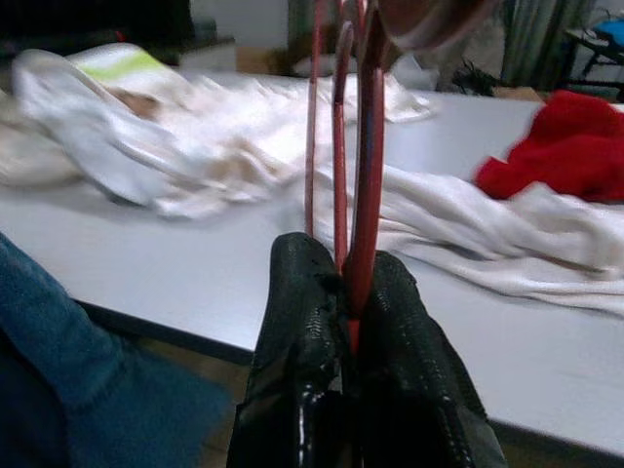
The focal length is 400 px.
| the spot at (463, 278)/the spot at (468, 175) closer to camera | The spot at (463, 278) |
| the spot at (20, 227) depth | 31 centimeters |
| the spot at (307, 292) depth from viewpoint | 7 centimeters |
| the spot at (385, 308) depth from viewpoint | 7 centimeters |
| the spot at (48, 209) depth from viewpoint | 34 centimeters |
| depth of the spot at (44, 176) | 37 centimeters |
